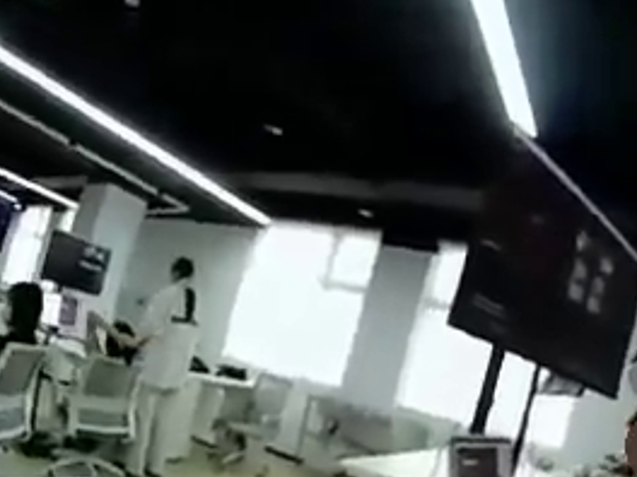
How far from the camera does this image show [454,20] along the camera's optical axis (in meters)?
2.465

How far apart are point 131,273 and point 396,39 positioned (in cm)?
527.9

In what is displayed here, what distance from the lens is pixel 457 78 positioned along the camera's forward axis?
289.6 cm

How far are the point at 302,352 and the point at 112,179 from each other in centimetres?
341.7

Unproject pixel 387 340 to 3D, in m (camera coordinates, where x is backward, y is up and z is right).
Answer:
(-5.004, -1.022, 0.684)

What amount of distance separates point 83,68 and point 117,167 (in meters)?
2.176

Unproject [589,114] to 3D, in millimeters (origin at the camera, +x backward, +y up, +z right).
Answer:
(-2534, 771, 1438)

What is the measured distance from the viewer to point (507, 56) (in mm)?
1935

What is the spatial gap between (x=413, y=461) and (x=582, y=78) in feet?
7.347

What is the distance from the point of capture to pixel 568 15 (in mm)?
2009

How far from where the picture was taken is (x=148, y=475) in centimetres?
333.5

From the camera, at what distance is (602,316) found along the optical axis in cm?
91.1

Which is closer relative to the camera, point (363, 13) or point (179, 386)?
point (363, 13)

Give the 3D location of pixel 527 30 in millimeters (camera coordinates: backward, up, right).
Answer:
(-2208, 1065, 908)

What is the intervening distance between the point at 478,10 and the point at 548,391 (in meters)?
1.471

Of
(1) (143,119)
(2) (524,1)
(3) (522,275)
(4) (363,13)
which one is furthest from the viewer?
(1) (143,119)

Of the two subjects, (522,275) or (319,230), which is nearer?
(522,275)

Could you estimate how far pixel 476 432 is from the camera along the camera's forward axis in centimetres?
89.9

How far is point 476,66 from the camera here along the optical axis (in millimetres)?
2735

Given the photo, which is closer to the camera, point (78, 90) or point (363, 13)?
point (363, 13)

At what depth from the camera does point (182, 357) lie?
3.496m

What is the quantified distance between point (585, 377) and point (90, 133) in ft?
18.094

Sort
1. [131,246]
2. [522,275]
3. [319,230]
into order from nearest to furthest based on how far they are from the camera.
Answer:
[522,275] → [319,230] → [131,246]
